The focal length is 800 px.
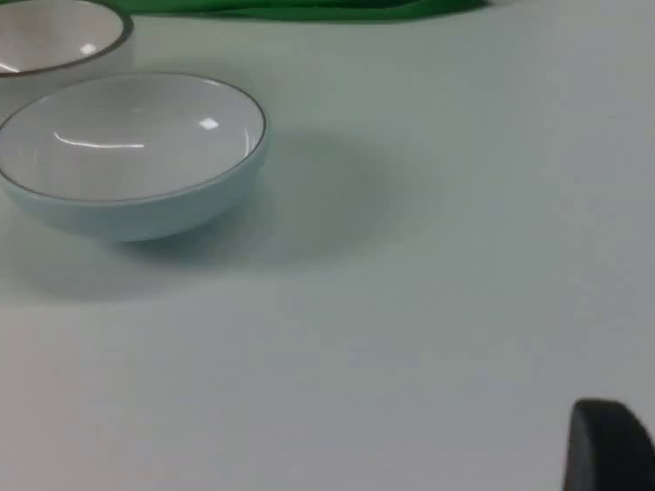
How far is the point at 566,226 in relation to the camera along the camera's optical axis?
1.284ft

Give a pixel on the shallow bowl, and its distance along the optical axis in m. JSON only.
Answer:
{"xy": [130, 155], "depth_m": 0.453}

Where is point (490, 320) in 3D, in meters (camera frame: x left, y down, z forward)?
(-0.070, 0.032, 0.338)

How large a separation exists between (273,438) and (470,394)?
7.7cm

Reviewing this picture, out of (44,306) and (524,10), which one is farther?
(524,10)

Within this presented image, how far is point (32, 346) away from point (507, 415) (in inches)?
7.57

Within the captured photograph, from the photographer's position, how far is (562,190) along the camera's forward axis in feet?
1.367

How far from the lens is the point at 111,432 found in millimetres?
299

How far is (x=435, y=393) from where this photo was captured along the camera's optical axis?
1.006 feet

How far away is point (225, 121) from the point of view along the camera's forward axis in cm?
41.9

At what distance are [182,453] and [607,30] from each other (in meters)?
0.464

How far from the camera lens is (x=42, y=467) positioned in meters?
0.287

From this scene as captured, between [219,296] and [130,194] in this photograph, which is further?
[130,194]

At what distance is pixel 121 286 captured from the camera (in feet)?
1.200

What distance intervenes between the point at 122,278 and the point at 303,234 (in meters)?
0.086

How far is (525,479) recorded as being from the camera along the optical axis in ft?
0.897

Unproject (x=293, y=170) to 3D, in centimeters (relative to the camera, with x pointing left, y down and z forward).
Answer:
(1.9, -4.1, 44.2)

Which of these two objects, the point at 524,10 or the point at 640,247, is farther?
the point at 524,10
